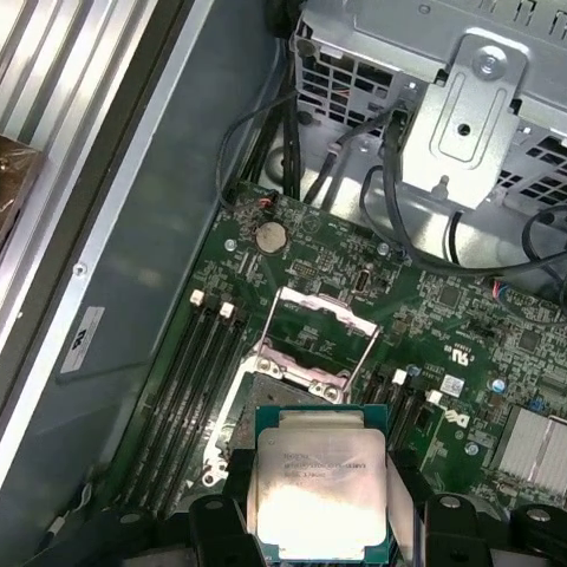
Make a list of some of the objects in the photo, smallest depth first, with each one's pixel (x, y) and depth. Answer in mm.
black cable: [220, 183]; 280 mm
black cable: [379, 121]; 287 mm
black memory slot: [416, 406]; 293 mm
black memory slot: [375, 382]; 295 mm
black memory slot: [397, 398]; 296 mm
black memory slot: [223, 367]; 303 mm
black memory slot: [165, 395]; 305 mm
gray rounded metal part: [271, 236]; 305 mm
black memory slot: [191, 372]; 306 mm
black memory slot: [177, 376]; 306 mm
black cable: [455, 219]; 311 mm
black cable: [365, 187]; 315 mm

